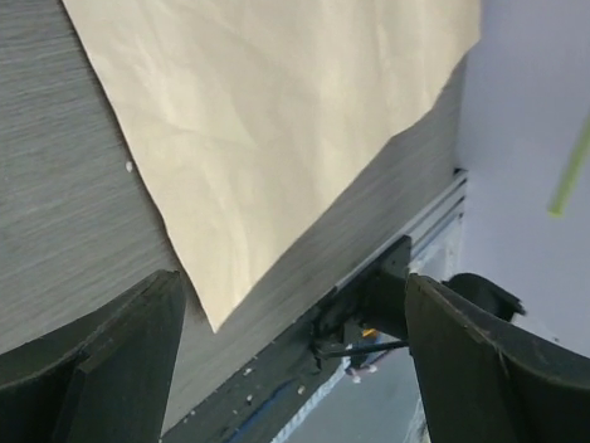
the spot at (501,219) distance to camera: 75.1 cm
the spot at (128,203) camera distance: 26.9 cm
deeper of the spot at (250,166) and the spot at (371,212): the spot at (371,212)
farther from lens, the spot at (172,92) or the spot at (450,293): the spot at (172,92)
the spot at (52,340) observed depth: 9.1 cm
